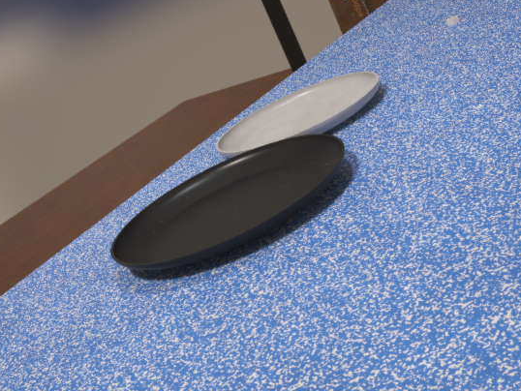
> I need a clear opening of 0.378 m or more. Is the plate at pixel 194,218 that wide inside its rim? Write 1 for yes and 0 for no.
0
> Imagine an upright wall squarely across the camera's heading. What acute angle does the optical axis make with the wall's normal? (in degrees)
~18 degrees.
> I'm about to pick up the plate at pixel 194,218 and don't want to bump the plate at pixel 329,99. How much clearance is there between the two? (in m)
~0.008 m.
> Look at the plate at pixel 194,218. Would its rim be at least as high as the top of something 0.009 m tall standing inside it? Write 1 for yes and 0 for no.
1
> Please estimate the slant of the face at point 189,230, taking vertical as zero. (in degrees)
~90 degrees.
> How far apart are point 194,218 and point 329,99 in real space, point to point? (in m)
~0.298 m.
